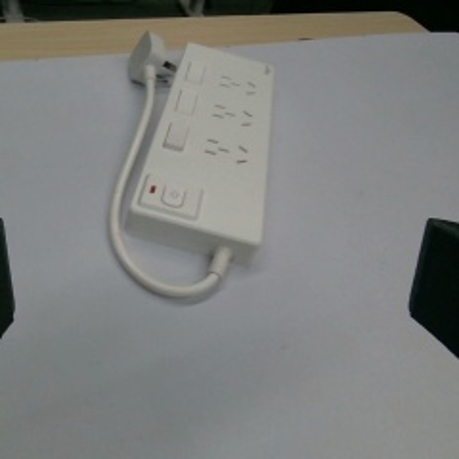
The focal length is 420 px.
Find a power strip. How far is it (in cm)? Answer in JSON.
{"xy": [196, 211], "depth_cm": 26.1}
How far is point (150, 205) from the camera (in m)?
0.256
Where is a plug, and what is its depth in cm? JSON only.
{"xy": [148, 54], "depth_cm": 34.8}
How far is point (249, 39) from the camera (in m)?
0.502
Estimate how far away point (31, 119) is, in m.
0.316
